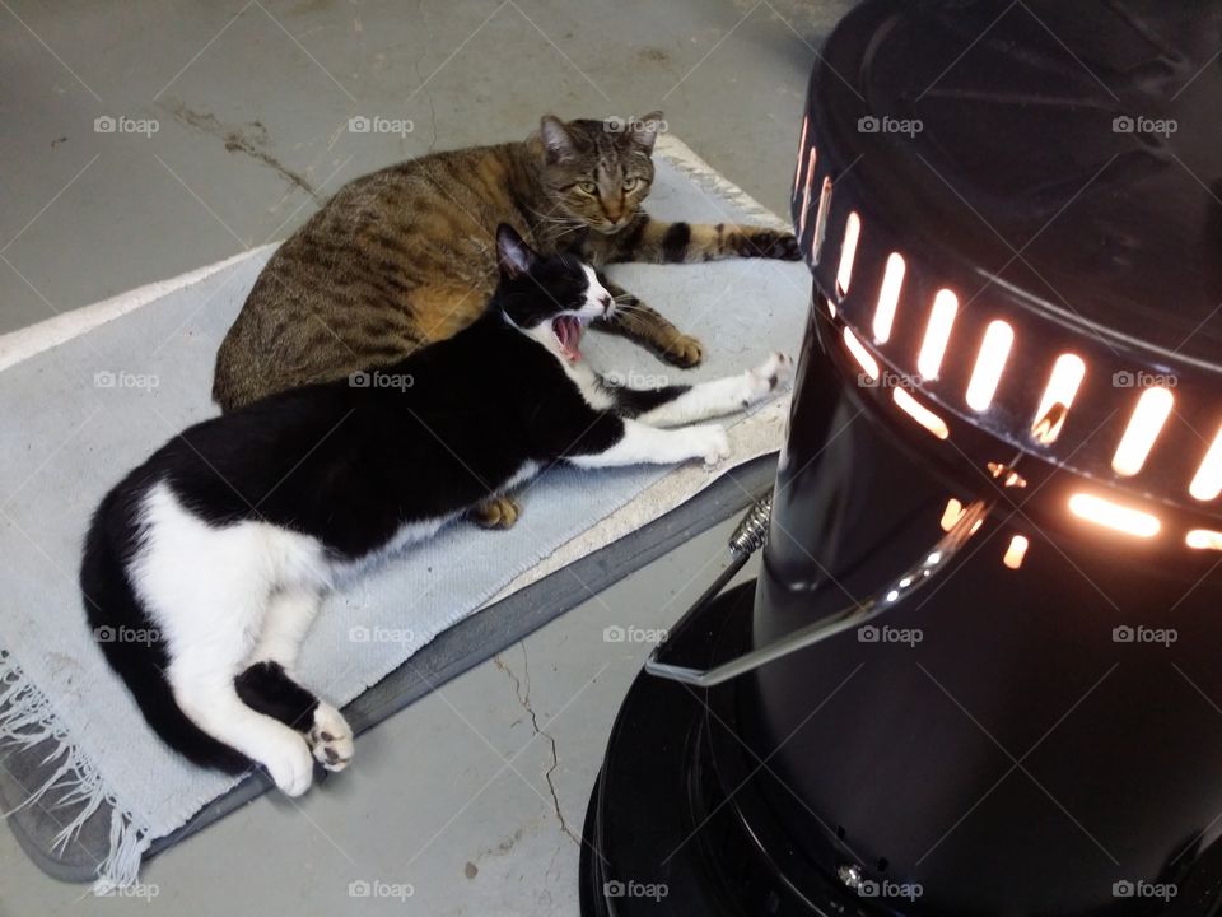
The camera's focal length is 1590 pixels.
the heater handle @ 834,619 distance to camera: 99.4 centimetres.
